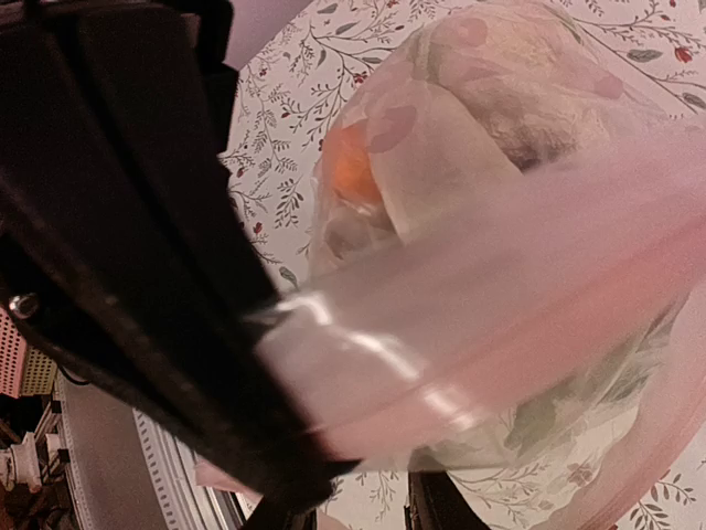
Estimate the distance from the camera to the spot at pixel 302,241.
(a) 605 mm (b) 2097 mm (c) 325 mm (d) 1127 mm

c

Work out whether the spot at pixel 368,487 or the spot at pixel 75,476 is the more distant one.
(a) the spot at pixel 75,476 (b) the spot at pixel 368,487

a

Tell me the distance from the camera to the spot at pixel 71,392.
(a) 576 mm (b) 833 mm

a

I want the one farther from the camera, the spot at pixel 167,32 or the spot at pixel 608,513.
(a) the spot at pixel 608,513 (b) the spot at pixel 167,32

a

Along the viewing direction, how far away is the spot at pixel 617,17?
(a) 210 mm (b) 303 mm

a

